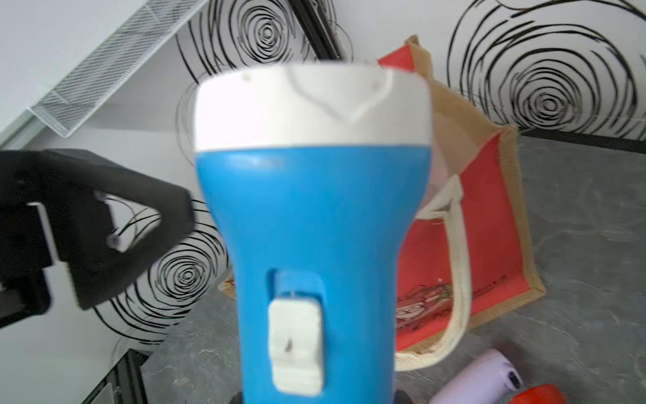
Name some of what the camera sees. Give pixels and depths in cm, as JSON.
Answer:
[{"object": "brown tote bag", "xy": [482, 217], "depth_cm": 25.4}, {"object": "blue flashlight", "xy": [306, 246], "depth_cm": 5.8}]

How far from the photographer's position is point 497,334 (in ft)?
1.15

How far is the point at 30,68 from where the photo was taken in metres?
0.49

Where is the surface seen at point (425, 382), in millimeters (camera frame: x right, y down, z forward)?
(116, 192, 356)

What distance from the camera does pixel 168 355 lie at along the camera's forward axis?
603 millimetres

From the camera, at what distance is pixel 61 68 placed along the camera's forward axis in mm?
509

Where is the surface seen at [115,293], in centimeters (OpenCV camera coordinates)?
(-8.9, 3.7, 13.5)

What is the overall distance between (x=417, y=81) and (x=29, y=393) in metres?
0.86

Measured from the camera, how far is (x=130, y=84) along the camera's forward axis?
1.861 feet

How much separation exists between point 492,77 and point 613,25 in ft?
0.53

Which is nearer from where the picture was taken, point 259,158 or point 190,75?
point 259,158

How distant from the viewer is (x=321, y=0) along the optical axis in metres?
0.70

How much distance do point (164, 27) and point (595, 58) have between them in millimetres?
610

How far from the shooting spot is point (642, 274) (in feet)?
1.05

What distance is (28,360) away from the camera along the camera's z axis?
0.57 meters

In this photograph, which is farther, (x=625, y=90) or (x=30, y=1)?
(x=30, y=1)

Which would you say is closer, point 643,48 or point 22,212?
point 22,212

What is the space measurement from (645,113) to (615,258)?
0.640ft
